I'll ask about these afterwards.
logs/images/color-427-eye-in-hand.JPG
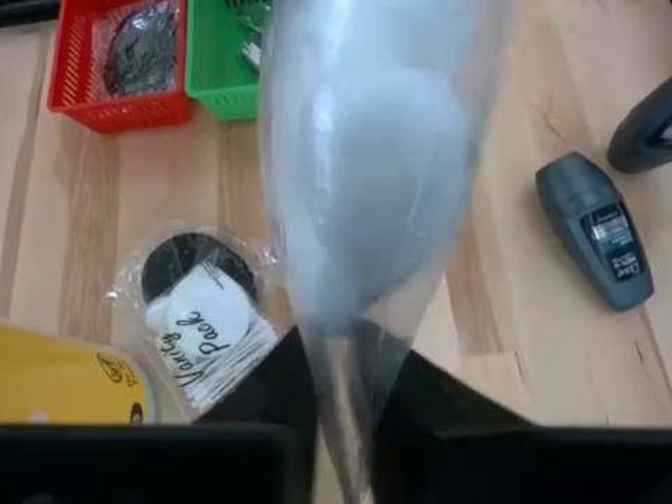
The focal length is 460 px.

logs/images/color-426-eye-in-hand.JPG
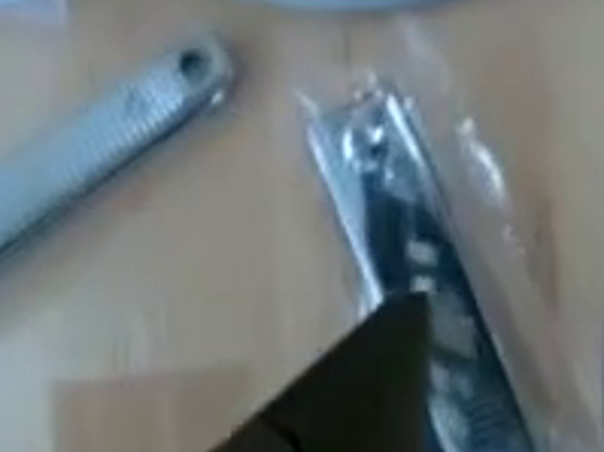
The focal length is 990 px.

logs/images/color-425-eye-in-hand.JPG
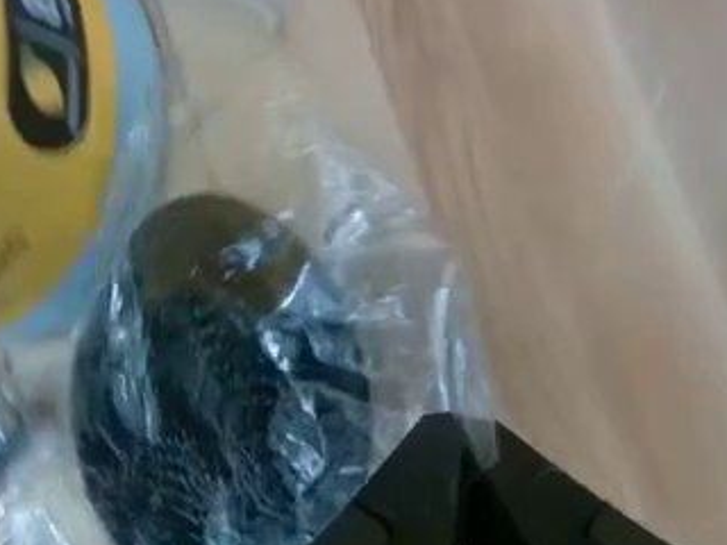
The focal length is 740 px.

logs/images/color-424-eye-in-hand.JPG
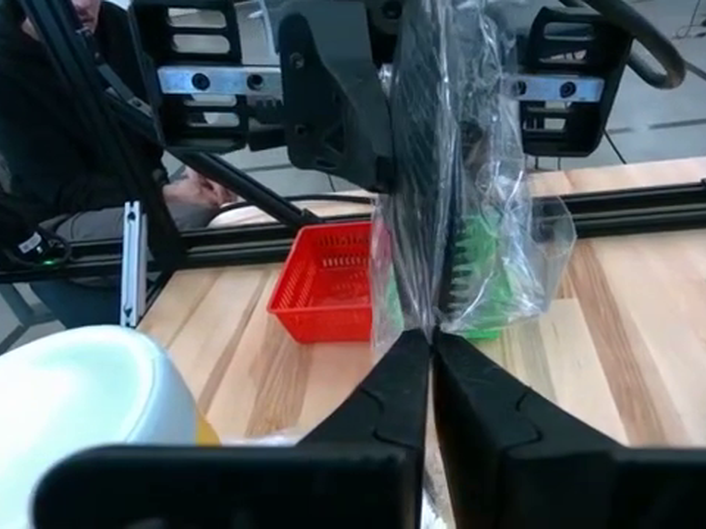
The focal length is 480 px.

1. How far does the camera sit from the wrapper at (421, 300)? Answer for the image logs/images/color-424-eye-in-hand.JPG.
111 millimetres
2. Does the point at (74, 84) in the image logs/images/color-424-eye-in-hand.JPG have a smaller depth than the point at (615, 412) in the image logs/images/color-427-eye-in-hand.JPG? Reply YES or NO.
NO
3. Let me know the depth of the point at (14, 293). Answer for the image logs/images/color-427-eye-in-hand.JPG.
356 millimetres
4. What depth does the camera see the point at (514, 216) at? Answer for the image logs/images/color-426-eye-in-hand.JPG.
151 millimetres
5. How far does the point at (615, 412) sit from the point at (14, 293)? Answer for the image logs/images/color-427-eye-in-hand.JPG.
460 millimetres
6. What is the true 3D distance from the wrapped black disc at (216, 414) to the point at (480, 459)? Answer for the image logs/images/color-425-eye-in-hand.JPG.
82 millimetres
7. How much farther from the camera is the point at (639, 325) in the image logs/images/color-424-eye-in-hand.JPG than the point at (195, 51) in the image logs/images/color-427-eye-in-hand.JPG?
61 millimetres
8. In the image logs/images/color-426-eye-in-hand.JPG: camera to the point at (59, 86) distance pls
186 millimetres
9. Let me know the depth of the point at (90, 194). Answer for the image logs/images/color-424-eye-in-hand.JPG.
1232 millimetres
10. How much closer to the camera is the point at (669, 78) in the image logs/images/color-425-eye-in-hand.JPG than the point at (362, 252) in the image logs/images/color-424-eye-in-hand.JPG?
453 millimetres
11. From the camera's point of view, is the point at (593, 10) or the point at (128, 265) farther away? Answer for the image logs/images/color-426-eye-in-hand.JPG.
the point at (128, 265)
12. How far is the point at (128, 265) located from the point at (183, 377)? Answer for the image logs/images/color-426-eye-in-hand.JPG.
22 millimetres
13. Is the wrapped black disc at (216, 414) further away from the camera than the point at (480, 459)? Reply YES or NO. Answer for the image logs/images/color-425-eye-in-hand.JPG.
YES
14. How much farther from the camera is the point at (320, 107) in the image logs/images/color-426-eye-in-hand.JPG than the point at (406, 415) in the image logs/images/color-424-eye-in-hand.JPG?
100 millimetres
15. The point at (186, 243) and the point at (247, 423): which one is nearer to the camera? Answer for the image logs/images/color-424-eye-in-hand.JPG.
the point at (247, 423)
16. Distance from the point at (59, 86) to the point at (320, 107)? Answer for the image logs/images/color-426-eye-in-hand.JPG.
52 millimetres
